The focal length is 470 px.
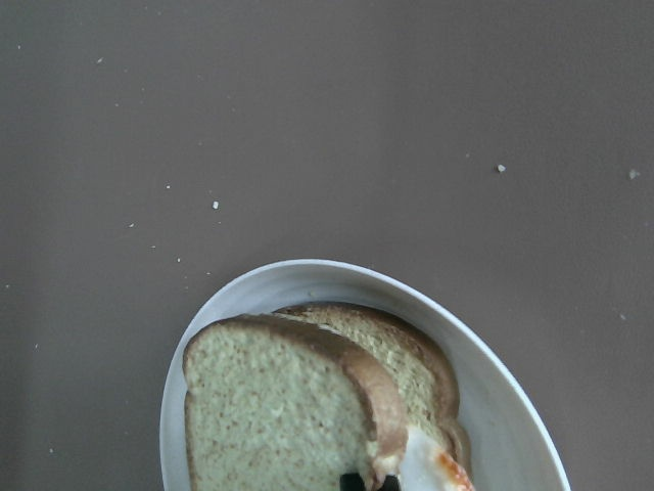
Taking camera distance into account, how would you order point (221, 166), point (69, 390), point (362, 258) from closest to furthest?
point (362, 258), point (221, 166), point (69, 390)

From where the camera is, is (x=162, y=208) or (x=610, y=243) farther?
(x=162, y=208)

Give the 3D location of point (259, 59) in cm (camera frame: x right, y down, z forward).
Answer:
(-3.6, -9.6, 24.6)

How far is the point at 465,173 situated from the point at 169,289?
18.9 cm

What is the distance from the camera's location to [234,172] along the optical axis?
25.7 centimetres

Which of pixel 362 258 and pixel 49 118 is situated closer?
pixel 362 258

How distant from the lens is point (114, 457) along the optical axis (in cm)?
32.4

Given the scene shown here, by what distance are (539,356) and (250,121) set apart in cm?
17.6

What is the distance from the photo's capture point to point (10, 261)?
39.0cm

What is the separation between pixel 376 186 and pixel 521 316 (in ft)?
0.27

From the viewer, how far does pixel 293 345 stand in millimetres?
160

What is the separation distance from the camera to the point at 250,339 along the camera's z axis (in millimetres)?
171

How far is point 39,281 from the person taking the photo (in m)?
0.37

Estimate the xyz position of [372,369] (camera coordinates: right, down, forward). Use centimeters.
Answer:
(1.4, 4.0, 15.2)

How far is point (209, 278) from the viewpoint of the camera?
269 millimetres

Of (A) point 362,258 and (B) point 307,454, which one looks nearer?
(B) point 307,454

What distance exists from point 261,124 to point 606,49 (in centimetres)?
15.6

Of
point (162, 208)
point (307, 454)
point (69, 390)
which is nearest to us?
point (307, 454)

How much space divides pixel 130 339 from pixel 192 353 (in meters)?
0.14

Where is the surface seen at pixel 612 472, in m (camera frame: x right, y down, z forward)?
(0.102, 0.082, 0.168)

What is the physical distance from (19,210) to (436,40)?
350 mm

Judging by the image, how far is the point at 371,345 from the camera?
0.619 ft

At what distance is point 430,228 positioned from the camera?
0.20 meters
